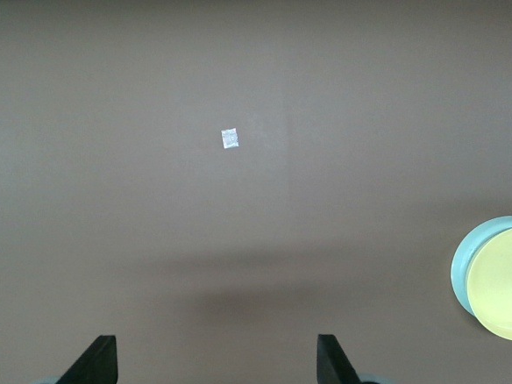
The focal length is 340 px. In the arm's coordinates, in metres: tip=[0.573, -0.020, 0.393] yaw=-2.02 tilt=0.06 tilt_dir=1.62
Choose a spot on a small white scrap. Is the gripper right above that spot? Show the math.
Small white scrap: pixel (229, 135)
Going straight down, the gripper lands at: (244, 224)
Offset right in the picture ≈ -0.022 m
Offset up in the picture ≈ 0.144 m
Picture right, in the arm's axes = (cos(yaw), sin(yaw)) = (cos(-2.02), sin(-2.02)) = (-0.434, -0.901)
Picture up, in the arm's axes = (-sin(yaw), cos(yaw)) = (0.901, -0.434)
Move = offset right · picture right + offset up · picture up = -0.022 · (-0.434, -0.901) + 0.144 · (0.901, -0.434) = (0.139, -0.043) m
New position = tip + move = (0.573, -0.020) + (0.139, -0.043) = (0.712, -0.063) m
Length of the move = √(0.139² + (-0.043)²) = 0.145 m
Lined up (within 0.02 m)? 0.145 ≥ 0.02, so no
